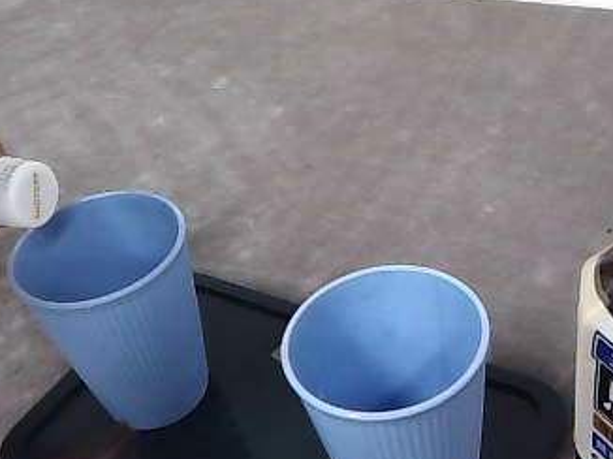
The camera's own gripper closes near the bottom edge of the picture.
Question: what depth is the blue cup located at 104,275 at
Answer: 44.2 cm.

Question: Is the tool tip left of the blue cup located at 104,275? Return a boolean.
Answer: False

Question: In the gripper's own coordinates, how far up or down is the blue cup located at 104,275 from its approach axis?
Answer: Down by 10.4 cm.

